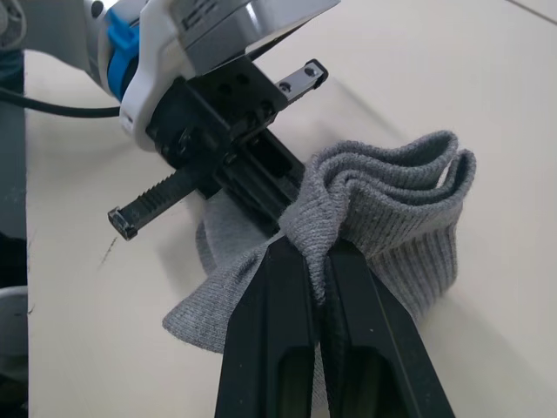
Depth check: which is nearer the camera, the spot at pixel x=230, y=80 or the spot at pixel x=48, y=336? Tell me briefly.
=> The spot at pixel x=230, y=80.
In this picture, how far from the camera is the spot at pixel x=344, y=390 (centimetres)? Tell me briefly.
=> Roughly 6.2 cm from the viewpoint.
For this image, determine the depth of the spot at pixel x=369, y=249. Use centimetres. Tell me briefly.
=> 9.5 cm from the camera.
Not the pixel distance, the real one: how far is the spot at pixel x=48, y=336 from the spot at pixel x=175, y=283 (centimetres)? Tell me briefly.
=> It comes to 6.6 cm.
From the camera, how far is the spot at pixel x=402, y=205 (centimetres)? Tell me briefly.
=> Depth: 8.8 cm.
